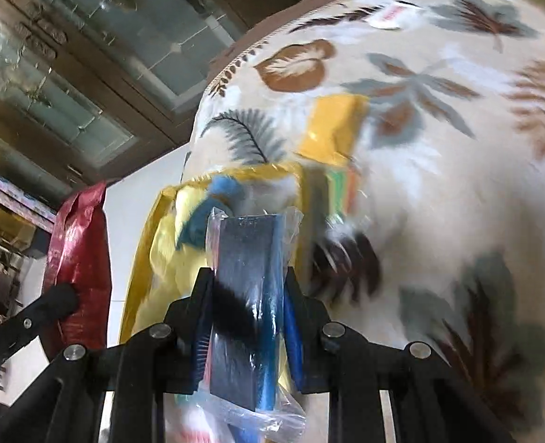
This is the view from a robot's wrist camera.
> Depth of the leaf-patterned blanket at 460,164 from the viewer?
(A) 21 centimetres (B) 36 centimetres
A
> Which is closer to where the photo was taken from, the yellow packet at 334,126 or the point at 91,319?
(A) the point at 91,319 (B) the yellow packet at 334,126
A
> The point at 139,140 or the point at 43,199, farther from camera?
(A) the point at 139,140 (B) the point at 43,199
B
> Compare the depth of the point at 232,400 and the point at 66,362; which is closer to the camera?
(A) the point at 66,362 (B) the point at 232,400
A
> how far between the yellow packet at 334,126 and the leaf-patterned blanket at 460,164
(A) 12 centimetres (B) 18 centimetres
A
